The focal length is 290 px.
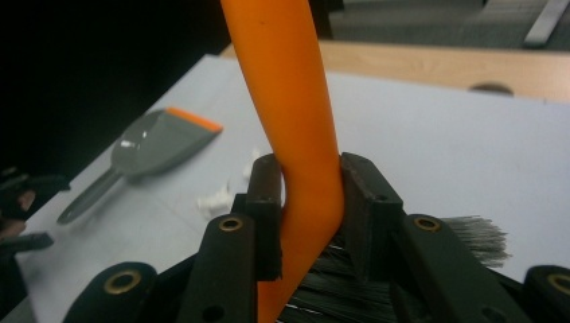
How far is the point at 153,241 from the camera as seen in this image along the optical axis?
1.236ft

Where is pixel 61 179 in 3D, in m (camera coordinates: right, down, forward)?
(-0.318, 0.025, 0.413)

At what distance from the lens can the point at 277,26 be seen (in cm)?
7.8

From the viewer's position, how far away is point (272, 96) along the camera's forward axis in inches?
3.33

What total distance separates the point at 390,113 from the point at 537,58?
0.187m

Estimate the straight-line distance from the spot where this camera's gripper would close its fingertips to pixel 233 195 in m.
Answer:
0.273

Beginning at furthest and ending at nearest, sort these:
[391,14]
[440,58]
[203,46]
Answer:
[391,14] > [203,46] > [440,58]

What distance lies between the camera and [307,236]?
9.7cm

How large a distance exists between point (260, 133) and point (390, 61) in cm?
22.8

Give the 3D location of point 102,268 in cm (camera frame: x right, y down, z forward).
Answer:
(-23.7, 13.9, 38.0)

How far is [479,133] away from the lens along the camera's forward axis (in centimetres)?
29.3

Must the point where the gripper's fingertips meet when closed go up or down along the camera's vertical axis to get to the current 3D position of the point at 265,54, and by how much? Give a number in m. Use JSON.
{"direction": "up", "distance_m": 0.038}

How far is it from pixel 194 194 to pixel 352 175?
347 mm

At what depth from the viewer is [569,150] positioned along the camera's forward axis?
252 millimetres

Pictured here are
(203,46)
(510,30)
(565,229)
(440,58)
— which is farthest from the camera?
(510,30)

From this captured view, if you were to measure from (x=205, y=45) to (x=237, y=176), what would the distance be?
606 millimetres

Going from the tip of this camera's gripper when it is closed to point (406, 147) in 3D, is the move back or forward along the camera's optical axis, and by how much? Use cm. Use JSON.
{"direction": "forward", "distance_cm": 20.4}

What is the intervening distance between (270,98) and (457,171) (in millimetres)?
258

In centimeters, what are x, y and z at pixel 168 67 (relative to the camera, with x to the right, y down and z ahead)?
(-31.0, -25.4, 78.3)

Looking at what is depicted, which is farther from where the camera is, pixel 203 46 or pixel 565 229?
pixel 203 46

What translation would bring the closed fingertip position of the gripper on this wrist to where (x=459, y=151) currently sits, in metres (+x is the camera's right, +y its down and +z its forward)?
(0.166, -0.019, 0.178)

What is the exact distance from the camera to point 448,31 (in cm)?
160.0

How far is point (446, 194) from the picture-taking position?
0.268m

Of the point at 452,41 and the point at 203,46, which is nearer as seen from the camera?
the point at 203,46

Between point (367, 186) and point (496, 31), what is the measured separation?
187.4cm

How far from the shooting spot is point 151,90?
2.492 ft

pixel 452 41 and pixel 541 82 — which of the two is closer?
pixel 541 82
